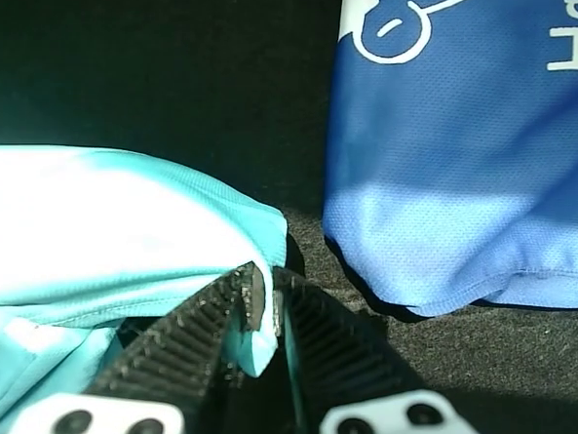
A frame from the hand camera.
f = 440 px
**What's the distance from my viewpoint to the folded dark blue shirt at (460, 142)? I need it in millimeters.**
176 mm.

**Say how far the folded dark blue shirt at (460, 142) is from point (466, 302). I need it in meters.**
0.06 m.

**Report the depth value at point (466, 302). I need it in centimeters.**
18 cm.

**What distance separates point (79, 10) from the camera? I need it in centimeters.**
19 cm.

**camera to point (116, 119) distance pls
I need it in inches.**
8 in.

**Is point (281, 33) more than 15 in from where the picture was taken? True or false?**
False.

